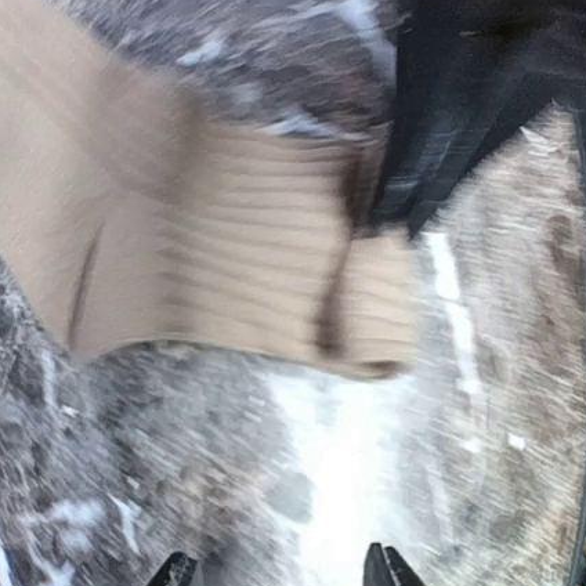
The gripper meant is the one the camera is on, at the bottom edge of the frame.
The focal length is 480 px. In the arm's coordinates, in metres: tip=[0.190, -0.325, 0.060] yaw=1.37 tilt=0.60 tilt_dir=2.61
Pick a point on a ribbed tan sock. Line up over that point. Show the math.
Ribbed tan sock: pixel (148, 220)
Where the gripper would land: (251, 518)
Gap right in the image ≈ -0.031 m
Gap up in the image ≈ 0.092 m
Image right, in the arm's axes = (cos(yaw), sin(yaw)) = (cos(1.37), sin(1.37)) = (0.199, 0.980)
Image up, in the arm's axes = (-sin(yaw), cos(yaw)) = (-0.980, 0.199)
Move = gap right · image right + gap up · image up = -0.031 · (0.199, 0.980) + 0.092 · (-0.980, 0.199) = (-0.096, -0.012) m
Goal = tip + move = (0.190, -0.325) + (-0.096, -0.012) = (0.094, -0.337) m
Length of the move = √((-0.096)² + (-0.012)²) = 0.097 m
Lined up to begin with (within 0.02 m)? 0.097 ≥ 0.02, so no
